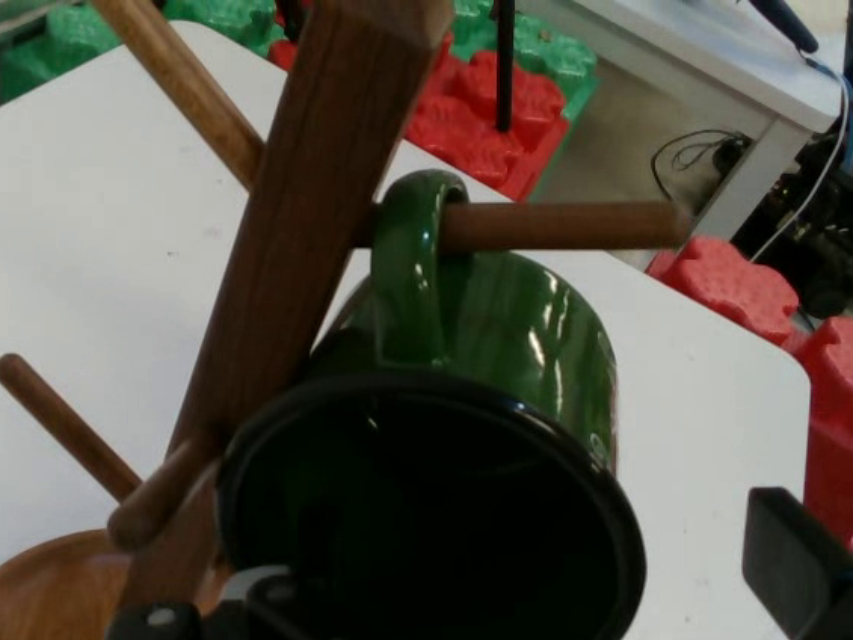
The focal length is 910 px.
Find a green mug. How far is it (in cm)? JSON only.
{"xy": [428, 480], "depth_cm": 24.4}
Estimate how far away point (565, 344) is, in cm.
20.1
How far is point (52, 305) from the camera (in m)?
0.521
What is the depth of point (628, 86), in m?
2.465
